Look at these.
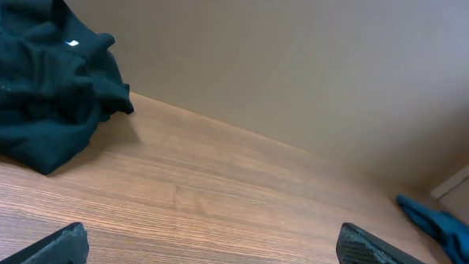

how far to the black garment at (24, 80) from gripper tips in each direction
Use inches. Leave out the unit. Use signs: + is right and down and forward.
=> -8.6, -0.4, 8.8
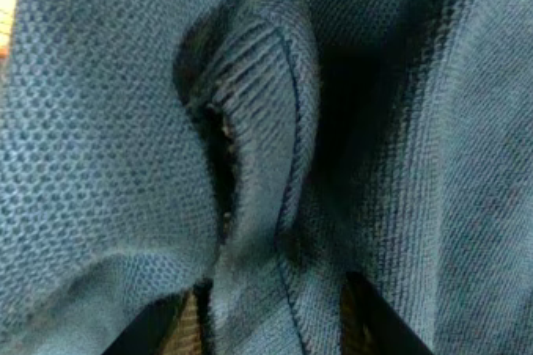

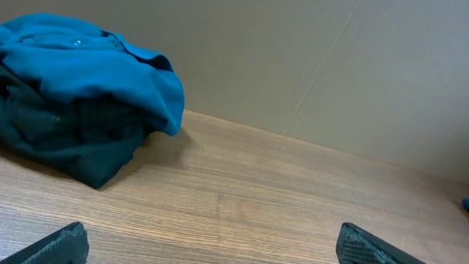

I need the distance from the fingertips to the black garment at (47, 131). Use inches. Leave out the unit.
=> 11.4
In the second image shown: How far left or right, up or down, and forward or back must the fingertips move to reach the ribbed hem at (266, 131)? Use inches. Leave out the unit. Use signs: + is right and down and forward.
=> 0.0, -1.3, 0.2
